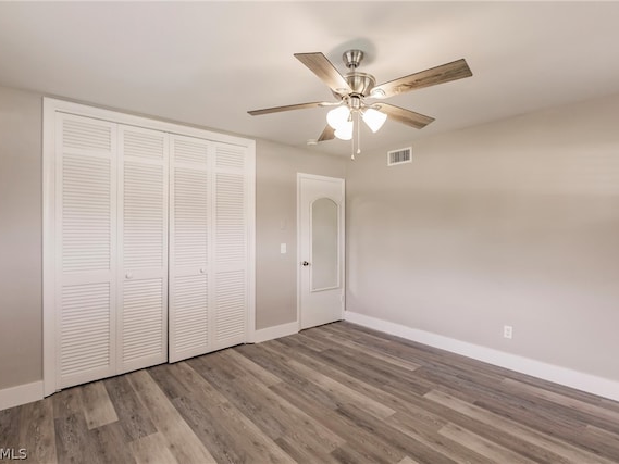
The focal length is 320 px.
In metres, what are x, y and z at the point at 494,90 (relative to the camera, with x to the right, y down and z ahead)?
(1.50, -1.15, 2.64)

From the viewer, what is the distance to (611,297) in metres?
2.74

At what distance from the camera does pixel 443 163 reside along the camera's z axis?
12.4 ft

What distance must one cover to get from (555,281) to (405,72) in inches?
92.7

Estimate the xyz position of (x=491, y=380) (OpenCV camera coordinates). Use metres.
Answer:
(1.68, 1.38, 3.01)

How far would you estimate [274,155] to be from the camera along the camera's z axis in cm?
410

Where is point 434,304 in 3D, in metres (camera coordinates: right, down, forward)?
(1.49, 0.87, 3.85)

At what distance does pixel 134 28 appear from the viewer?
1782 millimetres

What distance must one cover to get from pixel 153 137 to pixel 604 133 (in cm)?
408

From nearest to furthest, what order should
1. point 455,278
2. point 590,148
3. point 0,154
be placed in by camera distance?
1. point 0,154
2. point 590,148
3. point 455,278

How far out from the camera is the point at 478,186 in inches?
138

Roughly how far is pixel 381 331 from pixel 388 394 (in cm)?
168

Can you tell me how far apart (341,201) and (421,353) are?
7.71 feet

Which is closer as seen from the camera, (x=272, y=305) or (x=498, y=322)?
(x=498, y=322)

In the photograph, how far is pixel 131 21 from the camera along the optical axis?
67.7 inches

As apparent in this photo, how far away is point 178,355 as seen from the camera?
10.8 ft

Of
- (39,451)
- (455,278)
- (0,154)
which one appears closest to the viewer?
(39,451)

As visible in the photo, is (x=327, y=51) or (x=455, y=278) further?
(x=455, y=278)

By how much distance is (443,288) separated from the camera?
12.4 feet

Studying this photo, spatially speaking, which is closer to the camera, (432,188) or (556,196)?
(556,196)

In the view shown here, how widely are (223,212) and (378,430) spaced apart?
2.60m

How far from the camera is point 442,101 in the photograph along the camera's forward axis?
286cm

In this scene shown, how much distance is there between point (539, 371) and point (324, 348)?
2095mm
